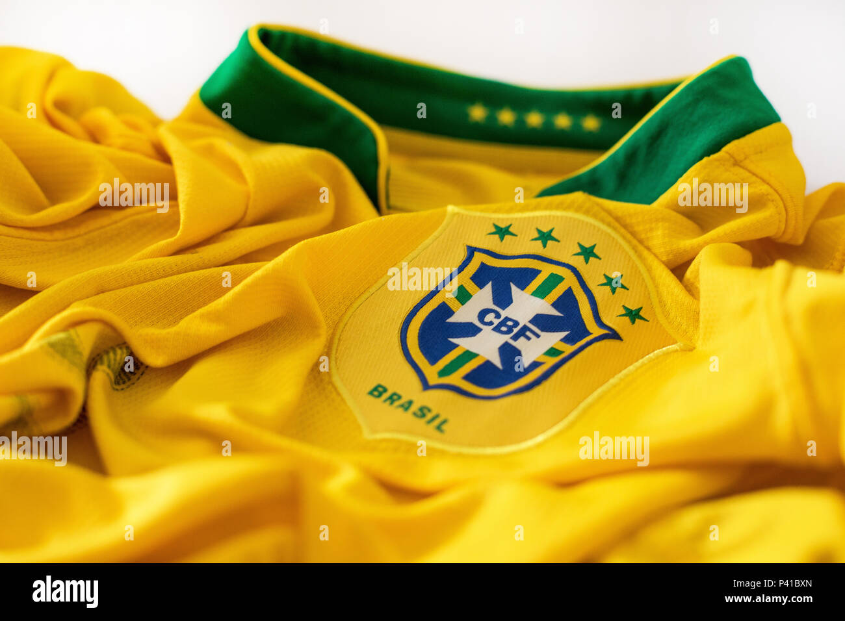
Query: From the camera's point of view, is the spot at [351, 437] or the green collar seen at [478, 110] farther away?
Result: the green collar seen at [478, 110]
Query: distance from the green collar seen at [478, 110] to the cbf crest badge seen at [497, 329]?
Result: ~0.119 m
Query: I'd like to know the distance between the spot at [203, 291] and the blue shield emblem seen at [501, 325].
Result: ~0.077 m
